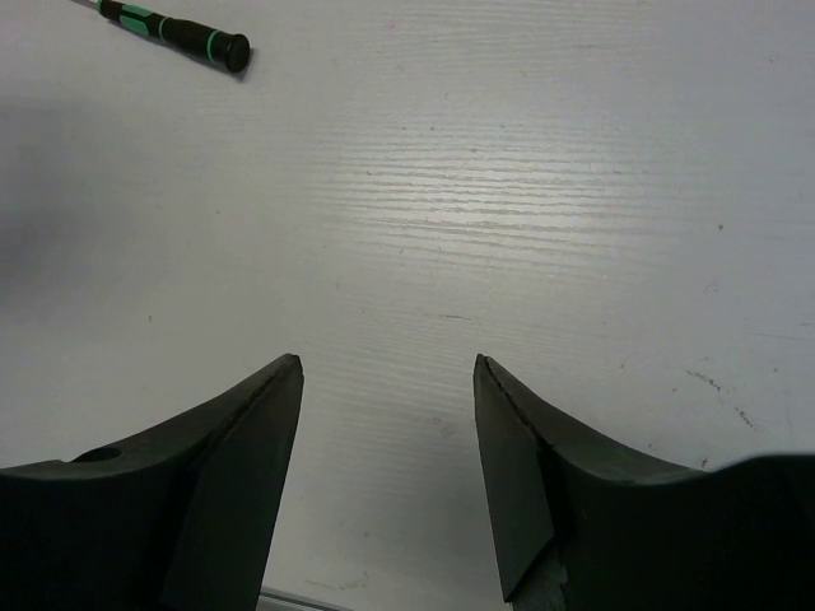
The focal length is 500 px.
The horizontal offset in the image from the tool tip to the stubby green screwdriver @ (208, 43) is 0.098 m to the left.
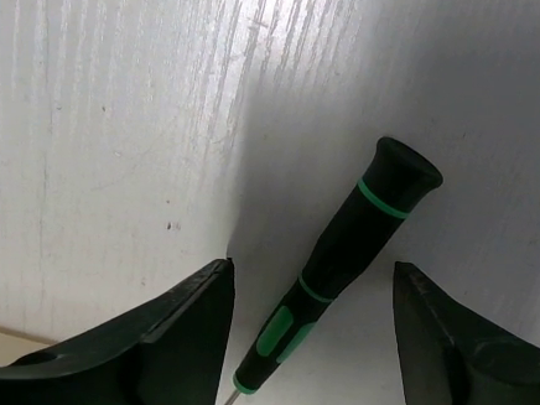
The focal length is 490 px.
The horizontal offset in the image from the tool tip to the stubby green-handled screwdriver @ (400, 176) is 0.024 m to the right.
